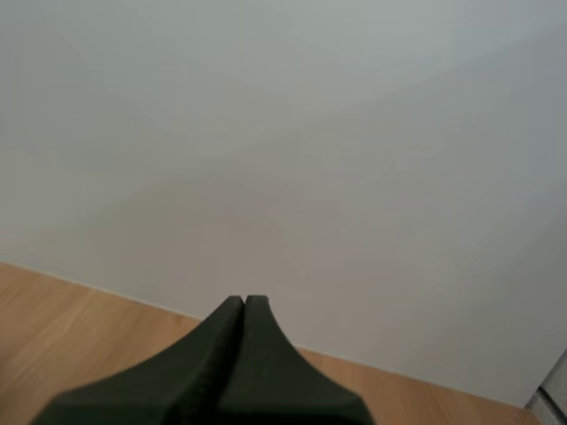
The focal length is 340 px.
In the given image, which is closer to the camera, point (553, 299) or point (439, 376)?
point (553, 299)

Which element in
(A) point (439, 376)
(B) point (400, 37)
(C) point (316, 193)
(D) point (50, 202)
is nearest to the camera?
(B) point (400, 37)

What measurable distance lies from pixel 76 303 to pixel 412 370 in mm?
481

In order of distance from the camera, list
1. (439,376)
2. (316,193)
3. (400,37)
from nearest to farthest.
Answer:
(400,37)
(316,193)
(439,376)

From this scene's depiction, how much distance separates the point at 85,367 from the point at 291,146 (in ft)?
1.113

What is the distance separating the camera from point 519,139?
381mm

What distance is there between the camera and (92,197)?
1.454ft

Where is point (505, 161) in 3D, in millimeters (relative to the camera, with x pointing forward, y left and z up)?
(390, -252, 63)

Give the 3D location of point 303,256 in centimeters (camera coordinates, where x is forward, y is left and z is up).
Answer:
(44.9, -2.3, -5.3)

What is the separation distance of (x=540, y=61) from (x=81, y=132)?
1.710ft

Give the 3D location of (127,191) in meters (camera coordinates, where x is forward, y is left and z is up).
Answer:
(0.436, 0.202, 0.031)

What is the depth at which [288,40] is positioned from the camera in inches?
14.23

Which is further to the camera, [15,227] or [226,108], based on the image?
[15,227]

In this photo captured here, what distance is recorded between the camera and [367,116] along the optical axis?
383 millimetres

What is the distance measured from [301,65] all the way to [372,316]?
13.18 inches

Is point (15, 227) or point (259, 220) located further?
point (15, 227)

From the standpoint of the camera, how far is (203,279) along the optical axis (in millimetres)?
473

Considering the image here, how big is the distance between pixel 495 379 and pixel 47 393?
56.8 centimetres

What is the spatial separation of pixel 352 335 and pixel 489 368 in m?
0.205

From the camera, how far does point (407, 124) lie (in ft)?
1.256

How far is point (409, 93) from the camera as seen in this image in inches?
14.65

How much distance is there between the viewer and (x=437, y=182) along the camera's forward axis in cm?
40.3

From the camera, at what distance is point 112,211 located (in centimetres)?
44.8
